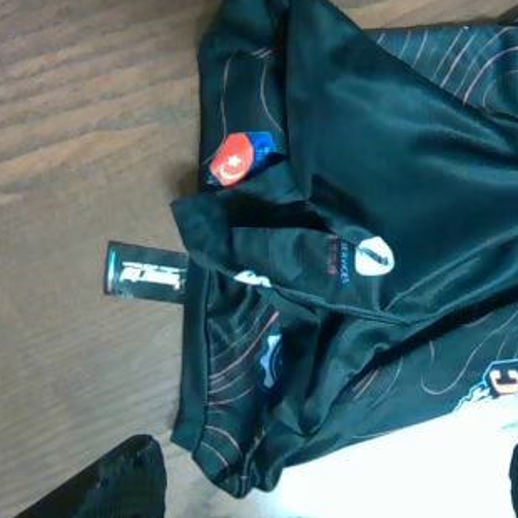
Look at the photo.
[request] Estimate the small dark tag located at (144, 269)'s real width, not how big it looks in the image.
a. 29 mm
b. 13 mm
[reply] a. 29 mm
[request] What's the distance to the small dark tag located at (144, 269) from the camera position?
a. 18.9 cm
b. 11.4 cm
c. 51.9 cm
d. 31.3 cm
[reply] d. 31.3 cm
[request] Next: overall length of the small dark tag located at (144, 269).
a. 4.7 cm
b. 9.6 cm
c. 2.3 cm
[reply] a. 4.7 cm
